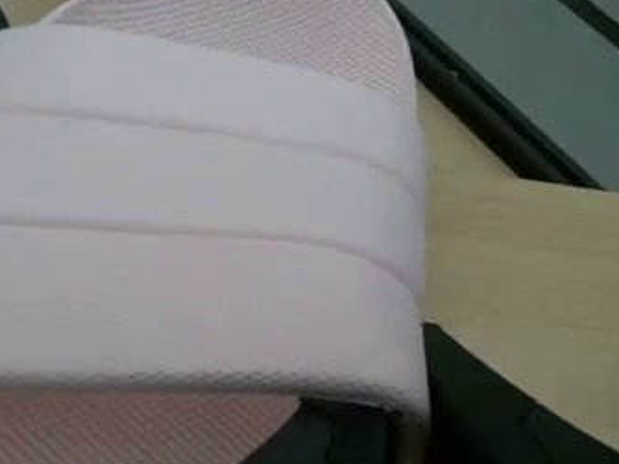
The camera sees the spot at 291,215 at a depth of 9.2 centimetres.
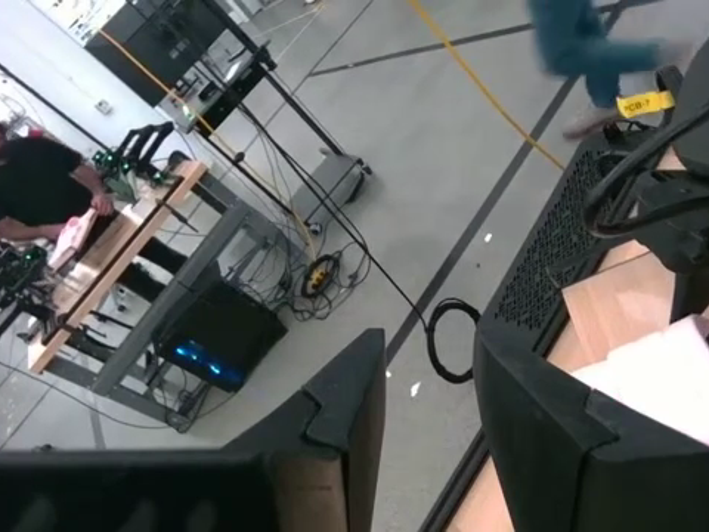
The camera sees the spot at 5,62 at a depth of 258.0 centimetres.
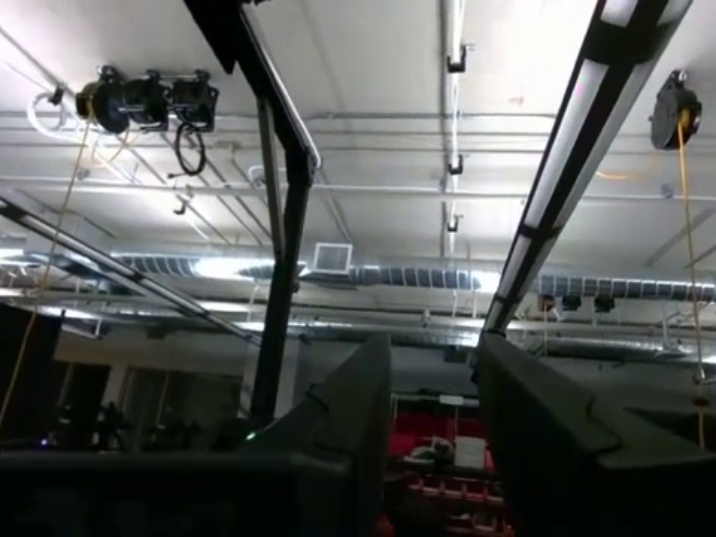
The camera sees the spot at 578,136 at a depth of 150.9 centimetres.
